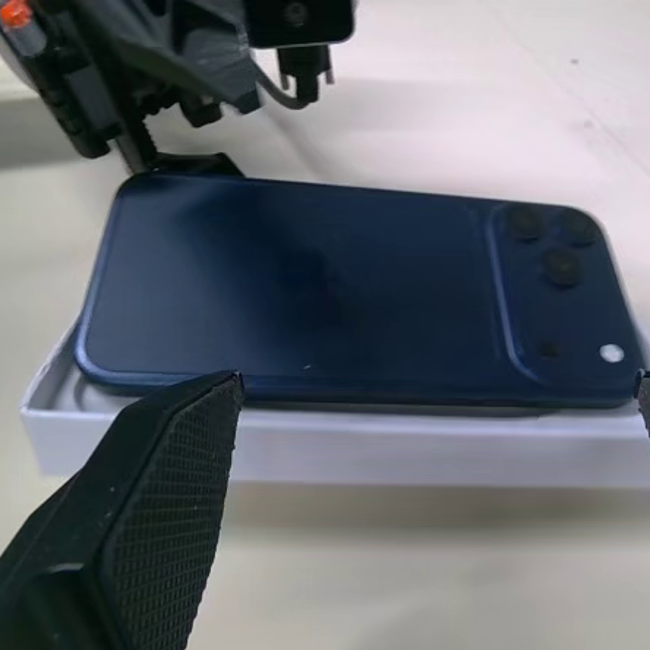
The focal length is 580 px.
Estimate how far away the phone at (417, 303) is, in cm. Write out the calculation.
Actual size ≈ 13.9 cm
Opposite edges: (92, 277), (631, 321)
Size in pixels = √((631 - 92)² + (321 - 277)²) = 541 px
Depth = focal length × actual size / size in pixels = 580 × 13.9 / 541 = 14.9 cm
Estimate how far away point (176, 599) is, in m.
0.071
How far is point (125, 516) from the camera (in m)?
0.060
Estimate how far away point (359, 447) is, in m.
0.130
